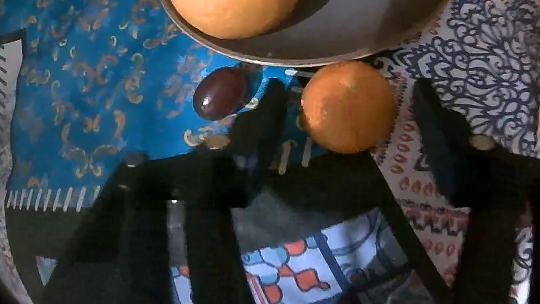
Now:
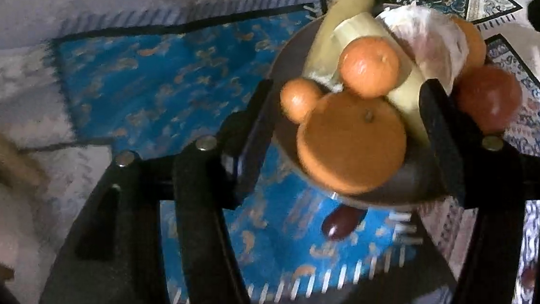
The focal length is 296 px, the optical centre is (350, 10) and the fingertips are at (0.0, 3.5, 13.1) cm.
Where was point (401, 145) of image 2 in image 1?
out of view
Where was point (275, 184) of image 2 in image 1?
[158, 47]
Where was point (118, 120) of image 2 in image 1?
[29, 7]
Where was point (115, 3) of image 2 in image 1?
out of view
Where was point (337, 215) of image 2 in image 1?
[213, 79]
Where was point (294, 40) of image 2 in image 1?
out of view
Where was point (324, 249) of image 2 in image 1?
[201, 134]
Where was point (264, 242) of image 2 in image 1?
[134, 123]
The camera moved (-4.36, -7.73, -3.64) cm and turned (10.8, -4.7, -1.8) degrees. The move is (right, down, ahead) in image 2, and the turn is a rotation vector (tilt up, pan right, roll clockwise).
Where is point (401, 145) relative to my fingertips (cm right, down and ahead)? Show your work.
In image 1: out of view, so can't triangulate
Estimated depth ~ 16.1 cm
Right of the camera ~ 3.1 cm
Down from the camera ~ 8.0 cm
From the fingertips = (right, down, depth) - fingertips = (3.1, 8.0, 16.1) - (0.0, 3.5, 13.1) = (3.1, 4.5, 3.0) cm
Would the fingertips close on that exact spot? no
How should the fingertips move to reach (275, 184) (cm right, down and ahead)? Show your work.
In image 1: (158, 47)
Lens distortion: too large to triangulate
Estimated depth ~ 17.7 cm
Right of the camera ~ -5.2 cm
Down from the camera ~ 12.2 cm
From the fingertips = (right, down, depth) - fingertips = (-5.2, 12.2, 17.7) - (0.0, 3.5, 13.1) = (-5.2, 8.7, 4.6) cm
Would the fingertips close on that exact spot? no
